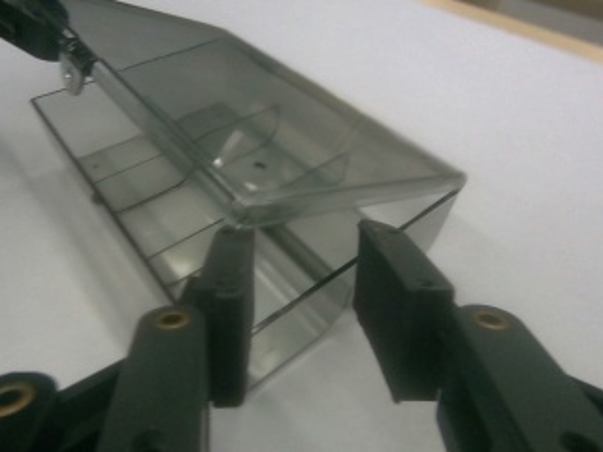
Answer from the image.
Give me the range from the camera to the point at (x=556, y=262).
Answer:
21.2 cm or so.
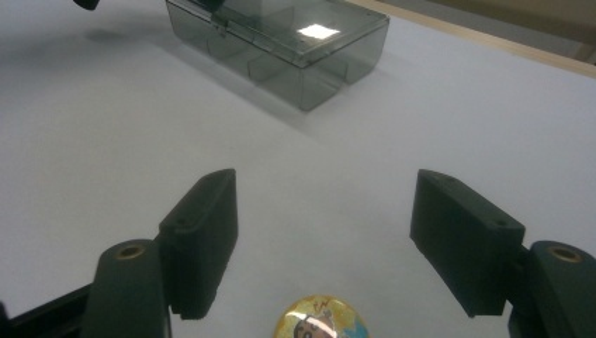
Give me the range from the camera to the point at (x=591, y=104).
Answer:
29.0 cm or so.
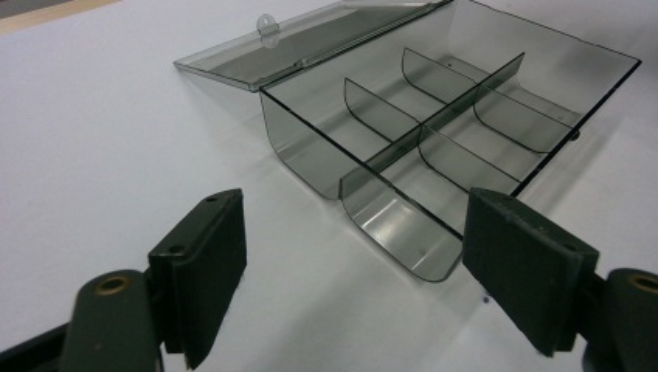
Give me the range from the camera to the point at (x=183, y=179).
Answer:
19.0 cm or so.
